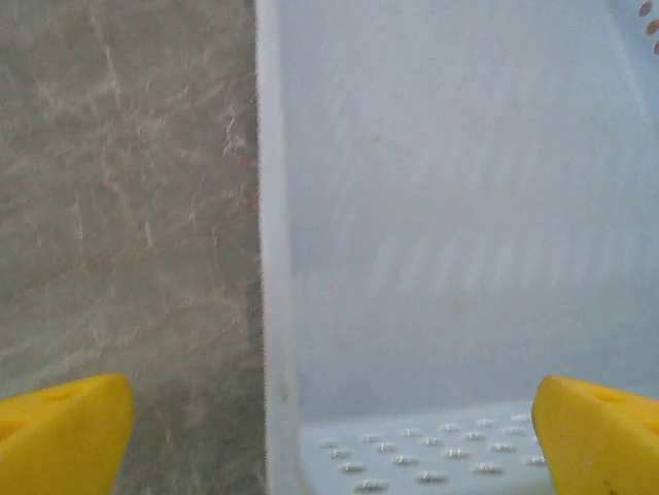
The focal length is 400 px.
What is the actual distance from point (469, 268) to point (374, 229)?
49 mm

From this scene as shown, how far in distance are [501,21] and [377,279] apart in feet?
0.628

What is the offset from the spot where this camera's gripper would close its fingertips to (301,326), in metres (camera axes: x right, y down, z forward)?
(-0.014, -0.002, 0.071)

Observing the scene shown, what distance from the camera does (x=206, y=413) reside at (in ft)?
0.484

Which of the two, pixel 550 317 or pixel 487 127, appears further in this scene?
pixel 487 127

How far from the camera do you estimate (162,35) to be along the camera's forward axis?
0.194 metres

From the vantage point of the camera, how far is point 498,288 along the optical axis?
0.189 metres

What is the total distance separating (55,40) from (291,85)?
0.108m

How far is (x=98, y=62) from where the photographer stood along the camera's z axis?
0.600 ft

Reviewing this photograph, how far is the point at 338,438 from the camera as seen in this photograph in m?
0.145

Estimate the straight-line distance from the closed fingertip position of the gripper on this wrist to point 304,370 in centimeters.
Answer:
6.9

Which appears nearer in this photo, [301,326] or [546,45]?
[301,326]

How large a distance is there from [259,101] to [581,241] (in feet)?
0.586

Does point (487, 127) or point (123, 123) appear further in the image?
point (487, 127)

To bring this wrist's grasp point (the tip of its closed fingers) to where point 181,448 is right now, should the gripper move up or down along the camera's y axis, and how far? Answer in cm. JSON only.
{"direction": "down", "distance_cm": 3.7}

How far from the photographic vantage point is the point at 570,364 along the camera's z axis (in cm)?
18.5

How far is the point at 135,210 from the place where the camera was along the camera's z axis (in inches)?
6.50

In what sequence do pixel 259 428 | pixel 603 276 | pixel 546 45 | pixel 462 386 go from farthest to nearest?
pixel 546 45 → pixel 603 276 → pixel 462 386 → pixel 259 428

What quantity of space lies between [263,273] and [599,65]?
0.253m

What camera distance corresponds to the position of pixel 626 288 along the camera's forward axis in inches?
8.09

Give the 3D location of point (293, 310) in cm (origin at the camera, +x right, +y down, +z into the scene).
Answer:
(-1.6, 2.7, 16.6)

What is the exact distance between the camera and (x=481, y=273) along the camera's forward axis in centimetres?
19.0

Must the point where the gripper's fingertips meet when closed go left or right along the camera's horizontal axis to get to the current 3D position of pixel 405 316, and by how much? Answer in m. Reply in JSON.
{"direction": "right", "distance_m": 0.031}

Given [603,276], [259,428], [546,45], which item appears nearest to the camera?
[259,428]

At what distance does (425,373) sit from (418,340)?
0.54 inches

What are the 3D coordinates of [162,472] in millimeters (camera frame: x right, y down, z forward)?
(-60, 80, 139)

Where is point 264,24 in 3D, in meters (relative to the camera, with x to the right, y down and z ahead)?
(-0.036, -0.115, 0.209)
